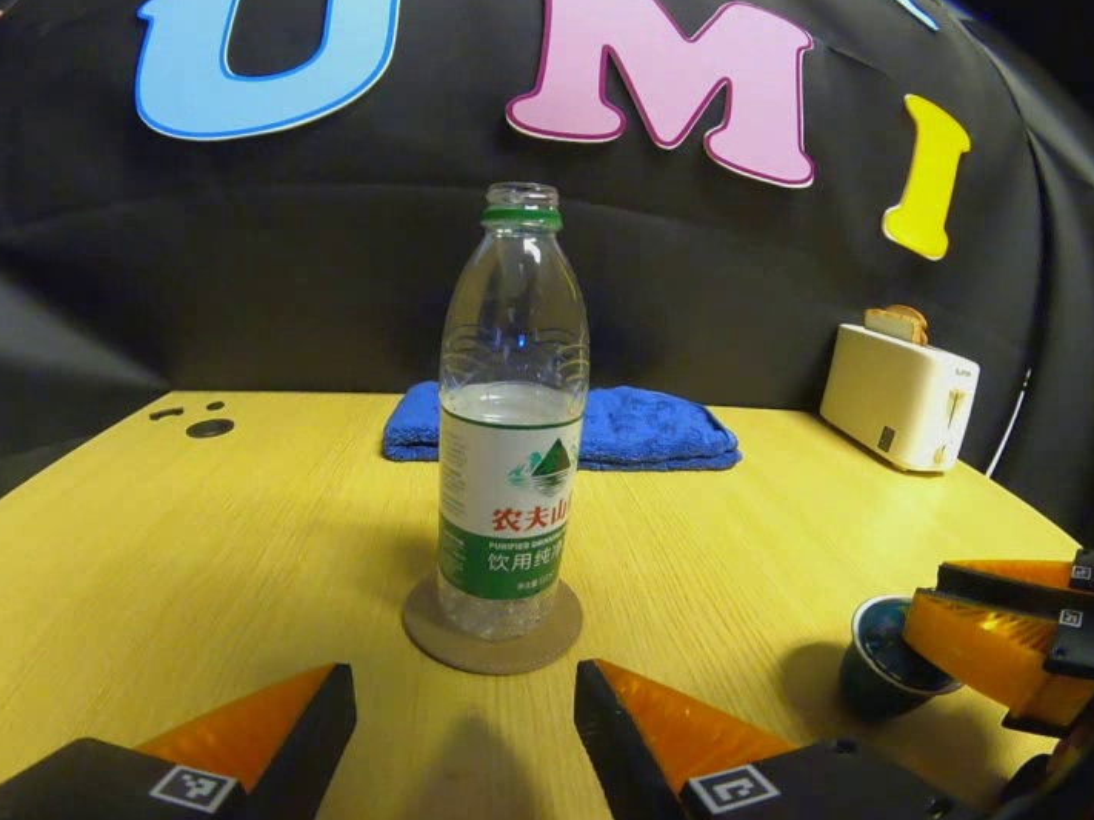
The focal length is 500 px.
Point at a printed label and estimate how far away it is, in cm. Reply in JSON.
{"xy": [505, 459], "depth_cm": 18.3}
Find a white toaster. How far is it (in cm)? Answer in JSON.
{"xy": [902, 382], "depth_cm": 43.1}
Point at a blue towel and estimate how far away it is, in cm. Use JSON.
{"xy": [648, 428], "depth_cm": 46.4}
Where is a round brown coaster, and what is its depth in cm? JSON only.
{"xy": [463, 651], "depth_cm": 21.5}
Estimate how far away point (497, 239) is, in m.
0.163
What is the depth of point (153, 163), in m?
0.350
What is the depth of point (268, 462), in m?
0.407
